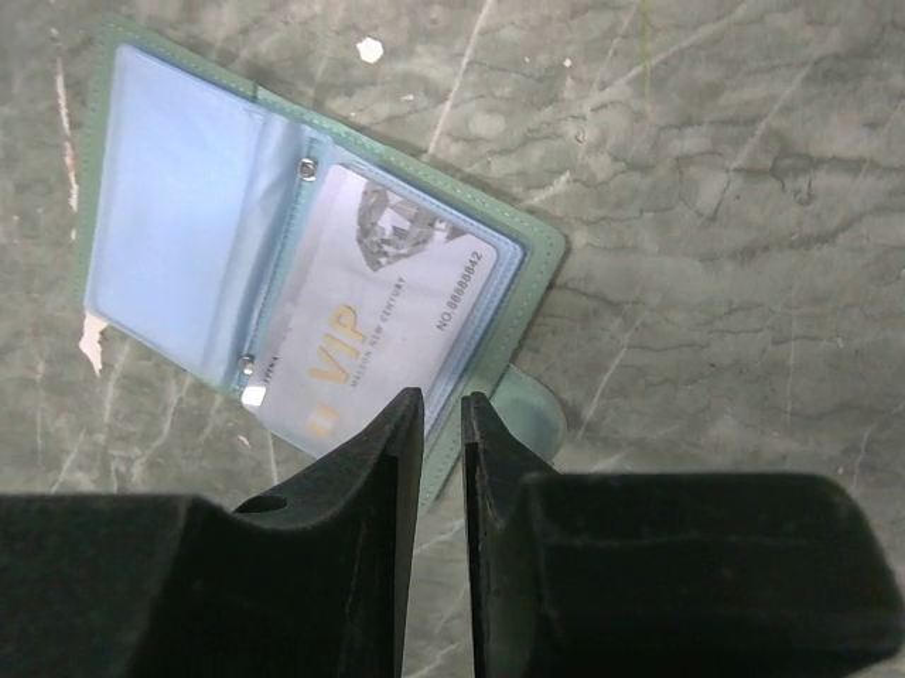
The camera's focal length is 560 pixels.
How far ahead along the tool axis is the pale VIP card from the TCP?
0.034 metres.
Is the pale VIP card leftward or rightward of the gripper?
Left.
